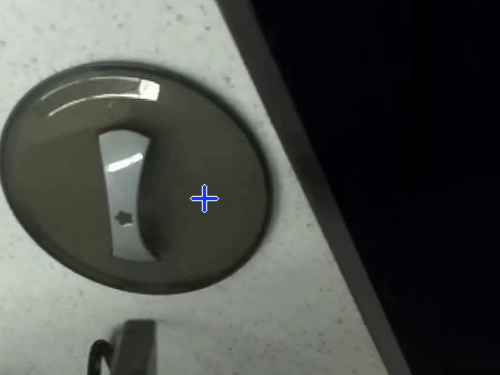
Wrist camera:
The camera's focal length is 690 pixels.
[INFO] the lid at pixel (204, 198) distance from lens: 27.1 cm.
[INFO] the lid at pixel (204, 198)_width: 11.1 cm.
